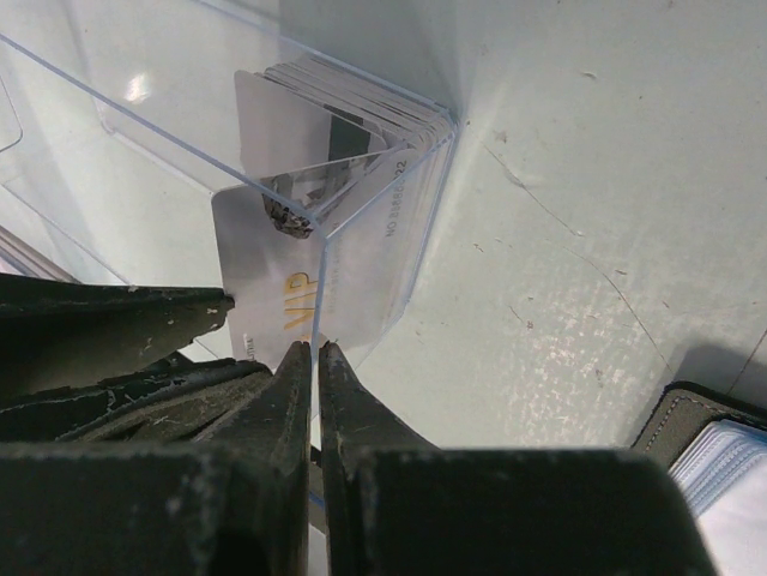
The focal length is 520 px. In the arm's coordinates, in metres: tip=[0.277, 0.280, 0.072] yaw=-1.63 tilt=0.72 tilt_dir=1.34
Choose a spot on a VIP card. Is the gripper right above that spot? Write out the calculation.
VIP card: pixel (279, 300)
Spot straight below the gripper: (368, 302)
Offset right in the picture ≈ -0.011 m
Offset up in the picture ≈ 0.014 m
Picture right, in the arm's axes = (cos(yaw), sin(yaw)) = (cos(-1.63), sin(-1.63)) = (-0.059, -0.998)
Picture up, in the arm's axes = (-sin(yaw), cos(yaw)) = (0.998, -0.059)
Move = offset right * picture right + offset up * picture up = -0.011 * (-0.059, -0.998) + 0.014 * (0.998, -0.059) = (0.015, 0.010) m
New position = tip + move = (0.277, 0.280) + (0.015, 0.010) = (0.292, 0.290) m
Length of the move = sqrt(0.015^2 + 0.010^2) = 0.018 m
Lined up (within 0.02 m)? 0.018 < 0.02, so yes
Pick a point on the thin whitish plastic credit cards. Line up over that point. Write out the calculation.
Thin whitish plastic credit cards: pixel (368, 114)
Spot straight below the gripper: (368, 302)
Offset right in the picture ≈ -0.011 m
Offset up in the picture ≈ 0.055 m
Picture right, in the arm's axes = (cos(yaw), sin(yaw)) = (cos(-1.63), sin(-1.63)) = (-0.059, -0.998)
Picture up, in the arm's axes = (-sin(yaw), cos(yaw)) = (0.998, -0.059)
Move = offset right * picture right + offset up * picture up = -0.011 * (-0.059, -0.998) + 0.055 * (0.998, -0.059) = (0.056, 0.008) m
New position = tip + move = (0.277, 0.280) + (0.056, 0.008) = (0.333, 0.288) m
Length of the move = sqrt(0.056^2 + 0.008^2) = 0.057 m
Already lined up (within 0.02 m)? 0.057 >= 0.02, so no
